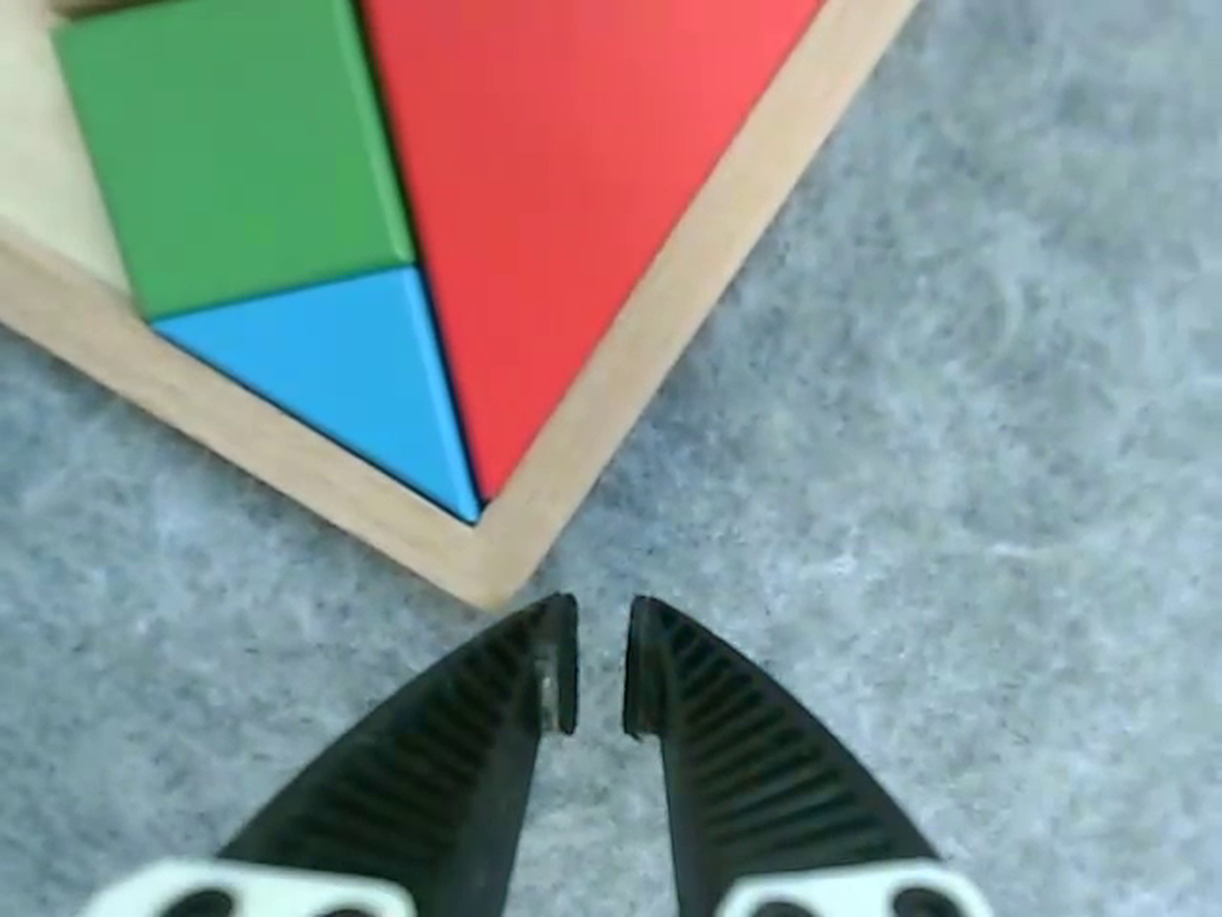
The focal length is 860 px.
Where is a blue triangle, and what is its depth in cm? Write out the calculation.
Position in the image: (346, 354)
Edge pixels: (311, 427), (407, 268)
Apparent size = sqrt((407 - 311)^2 + (427 - 268)^2) = 186 px
Physical size: about 2.4 cm
Depth = focal length * physical size / apparent size = 860 * 2.4 / 186 = 11.1 cm
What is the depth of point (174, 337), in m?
0.11
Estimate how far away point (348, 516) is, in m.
0.12
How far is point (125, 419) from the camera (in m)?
0.12
